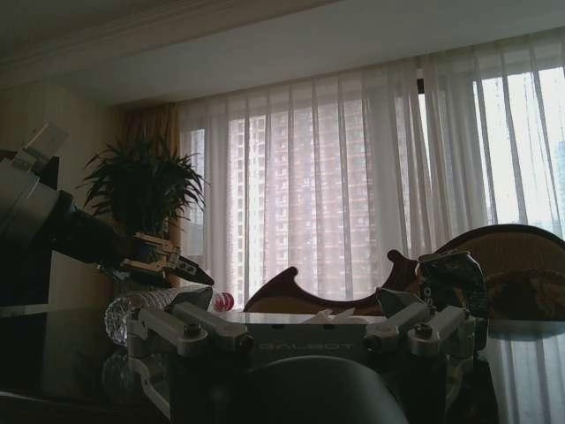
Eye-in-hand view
The camera is separated from the spot at pixel column 406, row 12 by 6 ft.
Seen from the camera, the spot at pixel column 101, row 178 lies at a depth of 7 ft.
The spot at pixel column 294, row 242 has a depth from the camera of 8 ft.
The depth of the spot at pixel column 229, row 248 is 9 ft.
Going straight from the spot at pixel column 101, row 178 to the spot at pixel column 406, row 12 covers 6 ft.
Measured point to point, the spot at pixel column 468, row 89 and the spot at pixel column 229, row 248 are 7 ft apart.
The real-world distance between the spot at pixel column 294, row 242 and the spot at pixel column 490, row 130 is approximately 5 ft.
